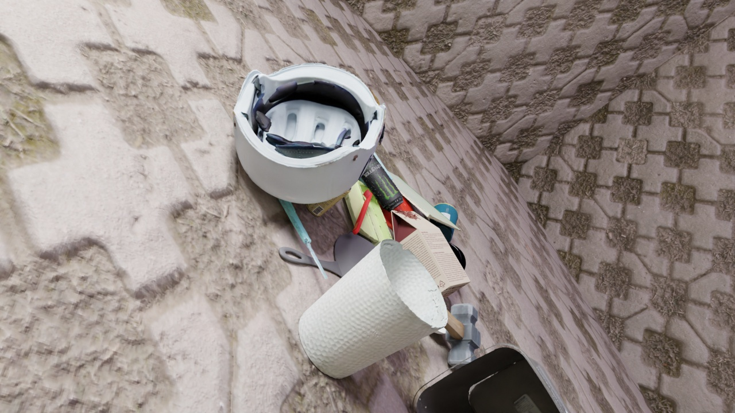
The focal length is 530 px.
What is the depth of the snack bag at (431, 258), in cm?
114.6
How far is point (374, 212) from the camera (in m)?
1.092
